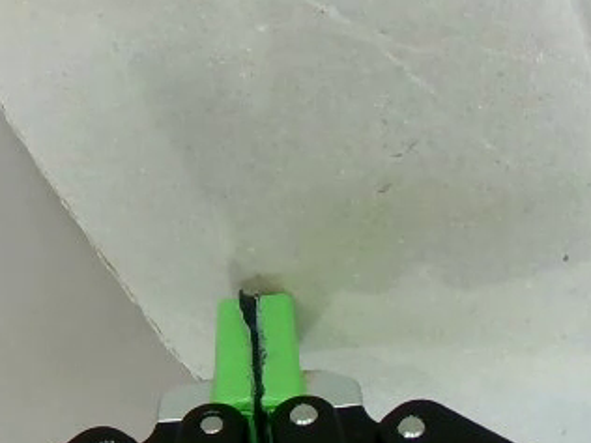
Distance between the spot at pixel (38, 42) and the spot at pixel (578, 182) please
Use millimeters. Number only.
104
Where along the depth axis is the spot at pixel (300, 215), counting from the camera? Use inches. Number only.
5.1
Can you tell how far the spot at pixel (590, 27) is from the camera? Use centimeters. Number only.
10.6
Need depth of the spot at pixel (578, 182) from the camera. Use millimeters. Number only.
123
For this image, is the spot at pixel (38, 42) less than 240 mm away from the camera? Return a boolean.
True
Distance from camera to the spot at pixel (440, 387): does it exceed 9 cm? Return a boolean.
True
